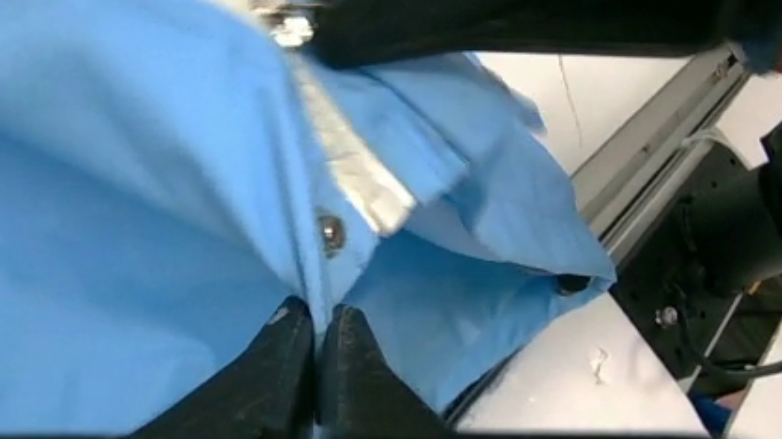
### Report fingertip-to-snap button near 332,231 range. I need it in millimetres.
19 mm.

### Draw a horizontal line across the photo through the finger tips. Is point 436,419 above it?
No.

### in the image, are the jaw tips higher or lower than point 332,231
Lower.

